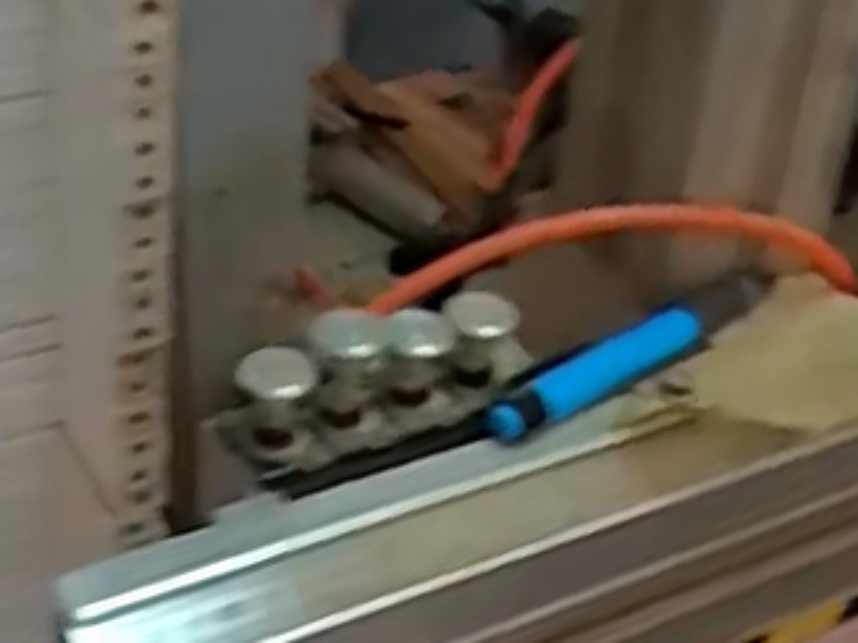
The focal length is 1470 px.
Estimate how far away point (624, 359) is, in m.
0.41
